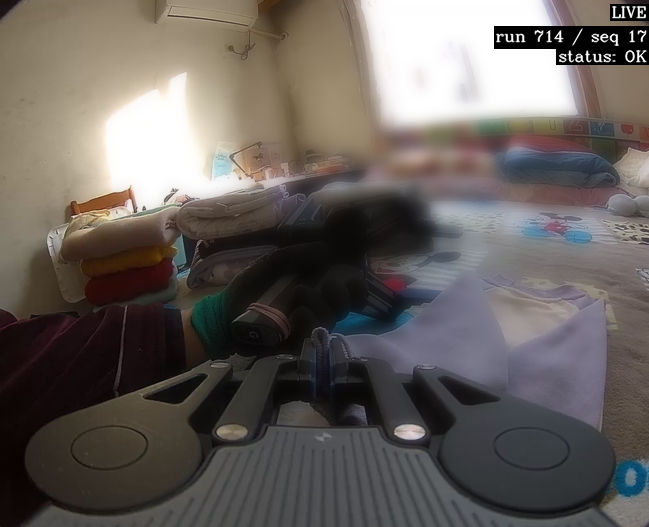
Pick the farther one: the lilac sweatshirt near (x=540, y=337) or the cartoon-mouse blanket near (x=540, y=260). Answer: cartoon-mouse blanket
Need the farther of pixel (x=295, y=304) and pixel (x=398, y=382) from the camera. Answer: pixel (x=295, y=304)
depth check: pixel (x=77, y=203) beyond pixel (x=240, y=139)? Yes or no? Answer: No
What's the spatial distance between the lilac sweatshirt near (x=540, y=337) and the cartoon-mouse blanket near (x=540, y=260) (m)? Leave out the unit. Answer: 0.281
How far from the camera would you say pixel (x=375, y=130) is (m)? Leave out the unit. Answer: 1.720
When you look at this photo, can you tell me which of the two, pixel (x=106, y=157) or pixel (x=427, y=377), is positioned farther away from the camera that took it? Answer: pixel (x=106, y=157)
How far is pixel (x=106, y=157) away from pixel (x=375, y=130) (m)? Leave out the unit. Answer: 1.625
